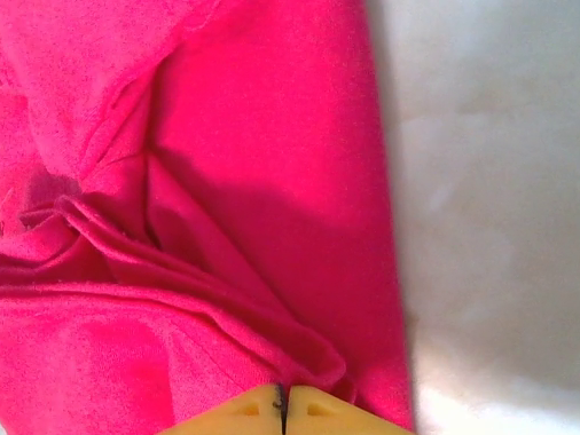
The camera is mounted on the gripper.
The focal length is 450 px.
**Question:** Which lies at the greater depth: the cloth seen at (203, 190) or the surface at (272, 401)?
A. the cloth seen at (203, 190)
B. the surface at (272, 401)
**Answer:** A

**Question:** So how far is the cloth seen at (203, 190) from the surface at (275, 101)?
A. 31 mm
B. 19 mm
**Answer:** A

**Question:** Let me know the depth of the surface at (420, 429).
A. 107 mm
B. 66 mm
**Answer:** A

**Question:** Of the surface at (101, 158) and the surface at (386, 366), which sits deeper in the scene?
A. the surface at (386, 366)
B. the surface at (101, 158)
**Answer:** B

